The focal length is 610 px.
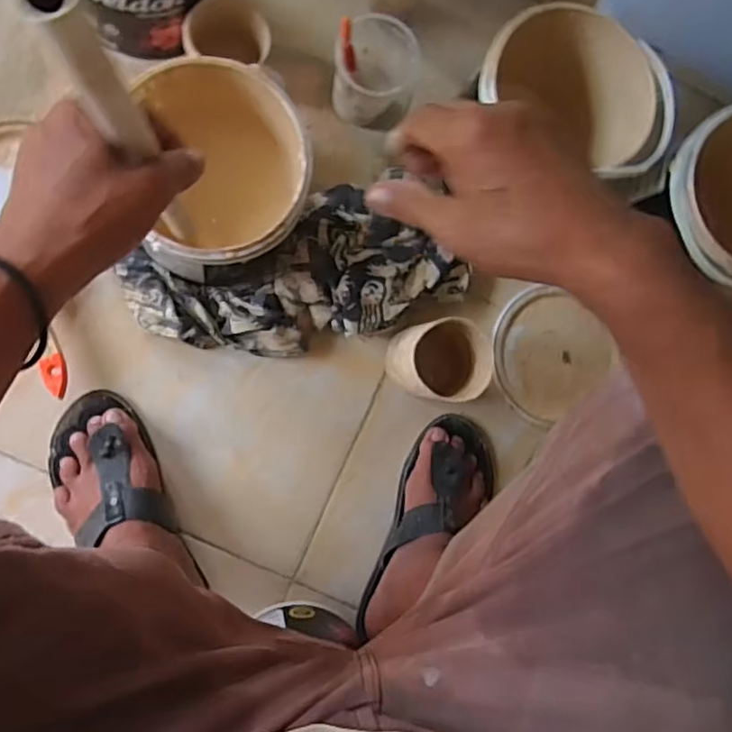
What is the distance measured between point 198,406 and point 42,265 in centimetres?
41.8

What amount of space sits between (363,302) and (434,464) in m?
0.20

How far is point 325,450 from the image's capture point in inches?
28.36

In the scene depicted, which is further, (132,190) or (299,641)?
(299,641)

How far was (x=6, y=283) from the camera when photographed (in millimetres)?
271

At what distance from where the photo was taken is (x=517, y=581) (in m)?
0.42

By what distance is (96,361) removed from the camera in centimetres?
66.7

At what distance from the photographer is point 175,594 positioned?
40.9 centimetres

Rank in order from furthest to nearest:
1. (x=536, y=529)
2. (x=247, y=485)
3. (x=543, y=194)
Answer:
(x=247, y=485) > (x=536, y=529) > (x=543, y=194)

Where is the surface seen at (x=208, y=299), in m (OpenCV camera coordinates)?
(-0.176, -0.075, 0.665)

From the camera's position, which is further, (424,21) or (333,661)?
(424,21)

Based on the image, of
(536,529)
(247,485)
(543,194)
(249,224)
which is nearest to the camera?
(543,194)

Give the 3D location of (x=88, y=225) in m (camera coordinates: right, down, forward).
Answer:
(-0.140, -0.071, 0.293)

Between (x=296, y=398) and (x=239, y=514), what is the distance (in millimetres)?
144

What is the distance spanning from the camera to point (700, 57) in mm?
805

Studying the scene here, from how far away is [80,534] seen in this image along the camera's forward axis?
625mm

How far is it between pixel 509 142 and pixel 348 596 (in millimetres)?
579

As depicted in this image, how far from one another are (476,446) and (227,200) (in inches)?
15.93

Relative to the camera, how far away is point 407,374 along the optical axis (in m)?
0.64

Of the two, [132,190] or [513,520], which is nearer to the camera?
[132,190]

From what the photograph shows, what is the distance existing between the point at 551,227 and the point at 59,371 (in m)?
0.54

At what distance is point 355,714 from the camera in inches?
14.72

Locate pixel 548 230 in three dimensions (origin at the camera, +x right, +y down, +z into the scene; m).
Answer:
(0.087, -0.066, 0.296)
